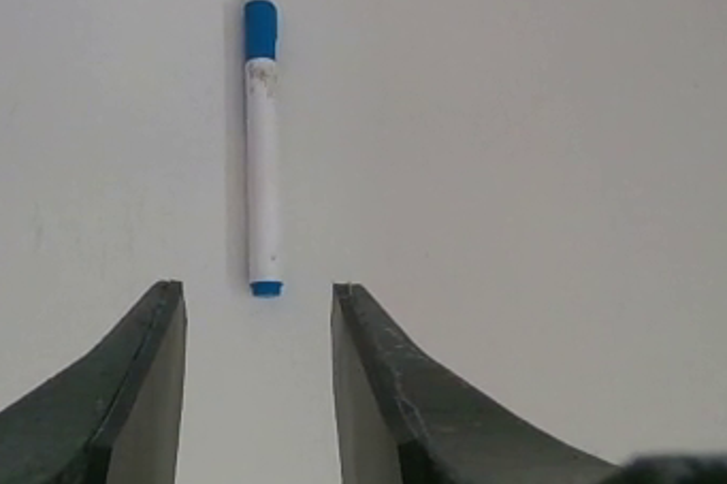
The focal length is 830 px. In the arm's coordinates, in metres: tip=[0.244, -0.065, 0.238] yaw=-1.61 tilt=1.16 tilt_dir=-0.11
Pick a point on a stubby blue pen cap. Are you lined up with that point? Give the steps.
Stubby blue pen cap: pixel (261, 15)
Spot straight below the gripper: (180, 385)
Error right in the image ≈ 0.035 m
Error up in the image ≈ 0.174 m
Image right, in the arm's axes = (cos(yaw), sin(yaw)) = (cos(-1.61), sin(-1.61)) = (-0.039, -0.999)
Image up, in the arm's axes = (-sin(yaw), cos(yaw)) = (0.999, -0.039)
Move = error right · image right + error up · image up = 0.035 · (-0.039, -0.999) + 0.174 · (0.999, -0.039) = (0.172, -0.042) m
New position = tip + move = (0.244, -0.065) + (0.172, -0.042) = (0.416, -0.107) m
Distance to move = √(0.172² + (-0.042)²) = 0.177 m
Lined up (within 0.02 m)? 0.177 ≥ 0.02, so no
